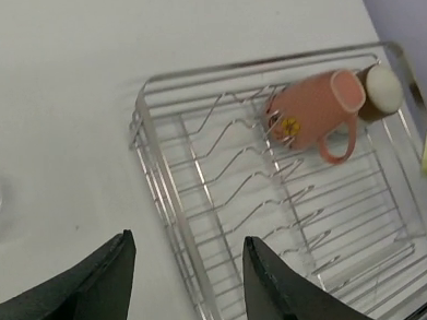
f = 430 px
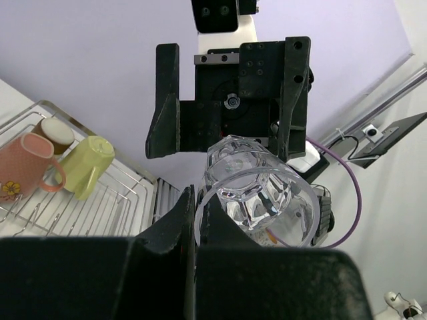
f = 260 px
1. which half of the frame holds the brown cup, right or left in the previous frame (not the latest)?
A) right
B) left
A)
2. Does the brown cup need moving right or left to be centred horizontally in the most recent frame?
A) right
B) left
A)
